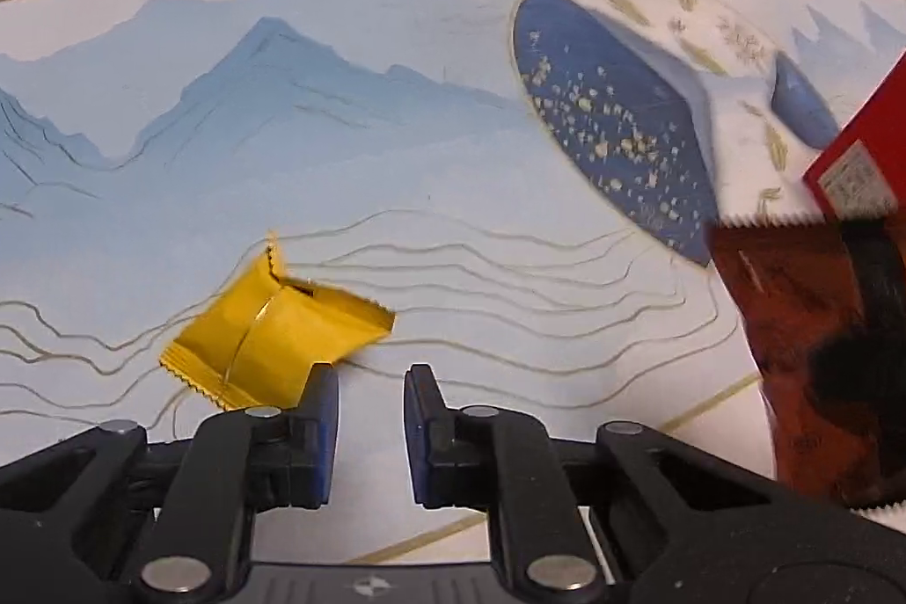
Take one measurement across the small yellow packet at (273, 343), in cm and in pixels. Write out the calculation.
True size ≈ 5.0 cm
Edge pixels: (217, 403), (328, 286)
Apparent size = √((328 - 217)² + (403 - 286)²) = 161 px
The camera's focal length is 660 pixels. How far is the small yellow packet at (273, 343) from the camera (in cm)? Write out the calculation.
Depth = focal length · true size / apparent size = 660 · 5.0 / 161 = 20.5 cm
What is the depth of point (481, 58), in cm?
31.5
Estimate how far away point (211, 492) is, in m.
0.08
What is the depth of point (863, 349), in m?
0.14
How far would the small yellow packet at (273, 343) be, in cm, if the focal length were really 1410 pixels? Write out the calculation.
Depth = focal length · true size / apparent size = 1410 · 5.0 / 161 = 43.8 cm
